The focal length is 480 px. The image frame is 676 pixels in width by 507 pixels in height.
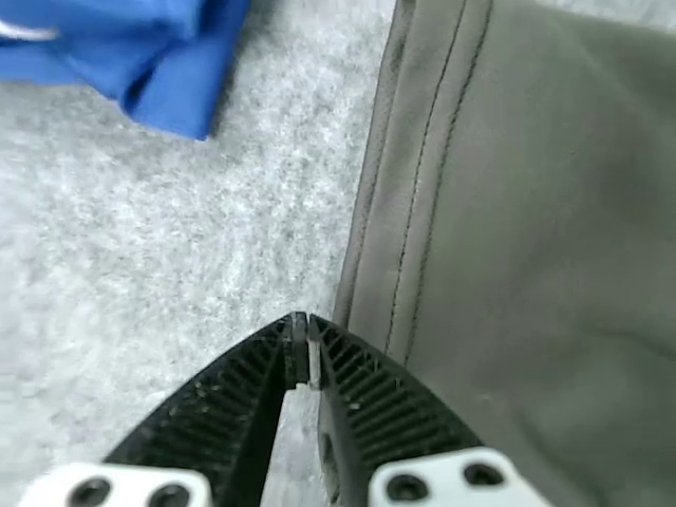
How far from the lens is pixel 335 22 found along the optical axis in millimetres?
133

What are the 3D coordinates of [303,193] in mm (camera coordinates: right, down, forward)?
(-6, -15, 138)

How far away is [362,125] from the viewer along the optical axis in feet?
0.445

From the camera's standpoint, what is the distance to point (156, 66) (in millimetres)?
126

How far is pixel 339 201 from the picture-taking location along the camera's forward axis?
13.8 centimetres

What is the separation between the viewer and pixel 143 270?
141mm

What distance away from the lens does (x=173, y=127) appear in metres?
0.130

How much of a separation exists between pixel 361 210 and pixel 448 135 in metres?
0.031

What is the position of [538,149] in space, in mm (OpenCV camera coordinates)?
(57, -26, 130)

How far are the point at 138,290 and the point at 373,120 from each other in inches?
3.30

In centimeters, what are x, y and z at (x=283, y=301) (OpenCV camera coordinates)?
(-1.2, 1.6, 14.1)

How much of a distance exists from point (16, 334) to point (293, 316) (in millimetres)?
86

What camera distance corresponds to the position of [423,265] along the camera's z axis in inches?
5.17

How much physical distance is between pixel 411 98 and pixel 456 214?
0.034 meters

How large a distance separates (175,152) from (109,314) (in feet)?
0.169

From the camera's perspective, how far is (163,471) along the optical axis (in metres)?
0.075

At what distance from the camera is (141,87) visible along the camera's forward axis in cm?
12.8

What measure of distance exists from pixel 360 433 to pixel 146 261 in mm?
85
